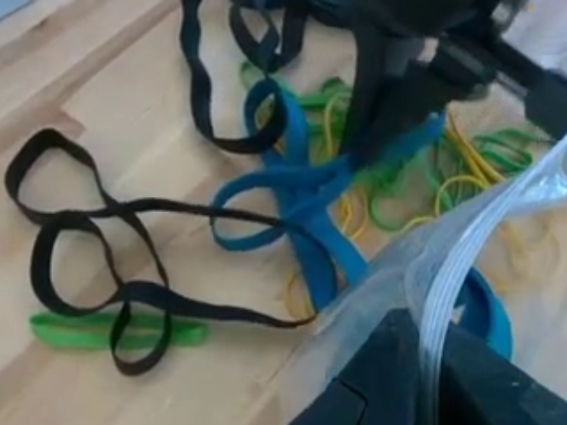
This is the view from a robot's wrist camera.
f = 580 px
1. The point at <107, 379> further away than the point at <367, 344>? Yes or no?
Yes
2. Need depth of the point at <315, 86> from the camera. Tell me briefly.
It's 15 inches away.
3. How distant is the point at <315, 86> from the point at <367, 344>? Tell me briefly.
roughly 12 inches
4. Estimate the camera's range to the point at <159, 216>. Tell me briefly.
I'd estimate 13 inches.
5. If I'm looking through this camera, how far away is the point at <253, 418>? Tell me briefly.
11 inches, roughly.
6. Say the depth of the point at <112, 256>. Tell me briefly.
It's roughly 12 inches from the lens.
